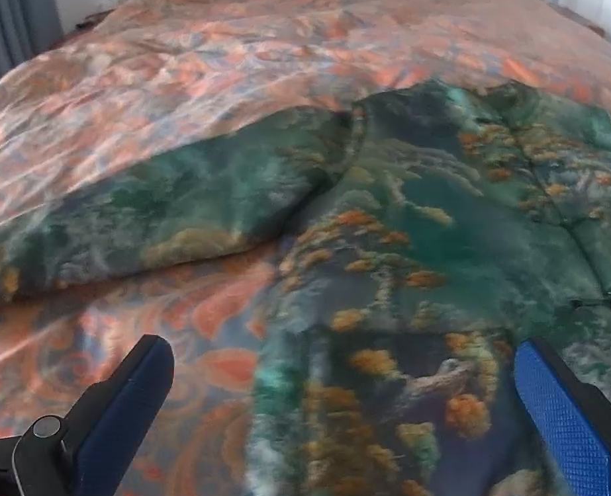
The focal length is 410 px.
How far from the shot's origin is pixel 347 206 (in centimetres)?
33.4

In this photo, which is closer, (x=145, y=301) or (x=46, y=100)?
(x=145, y=301)

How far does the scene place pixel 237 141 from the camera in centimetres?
41.6

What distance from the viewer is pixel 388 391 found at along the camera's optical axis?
218 millimetres

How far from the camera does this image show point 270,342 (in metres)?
0.26

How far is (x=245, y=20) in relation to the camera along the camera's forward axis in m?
0.92

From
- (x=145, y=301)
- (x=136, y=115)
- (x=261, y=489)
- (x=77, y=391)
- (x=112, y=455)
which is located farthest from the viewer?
(x=136, y=115)

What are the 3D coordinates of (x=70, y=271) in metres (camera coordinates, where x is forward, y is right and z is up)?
(0.301, -0.198, -0.022)

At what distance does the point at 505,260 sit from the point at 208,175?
0.28 m

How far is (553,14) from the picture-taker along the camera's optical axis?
1042 mm

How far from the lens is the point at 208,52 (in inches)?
30.11

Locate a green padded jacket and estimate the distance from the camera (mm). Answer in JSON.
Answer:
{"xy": [478, 262], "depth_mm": 290}

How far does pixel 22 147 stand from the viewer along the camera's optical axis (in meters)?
0.53

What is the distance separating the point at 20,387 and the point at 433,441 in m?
0.30

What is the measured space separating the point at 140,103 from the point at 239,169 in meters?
0.34

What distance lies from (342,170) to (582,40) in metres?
0.96

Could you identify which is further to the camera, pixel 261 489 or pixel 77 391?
pixel 77 391

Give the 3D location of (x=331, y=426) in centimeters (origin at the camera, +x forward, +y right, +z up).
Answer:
(20.5, 1.2, -9.7)
